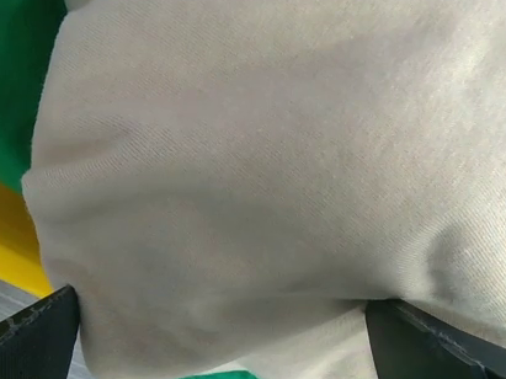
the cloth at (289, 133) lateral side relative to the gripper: right
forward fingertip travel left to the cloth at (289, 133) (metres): 0.01
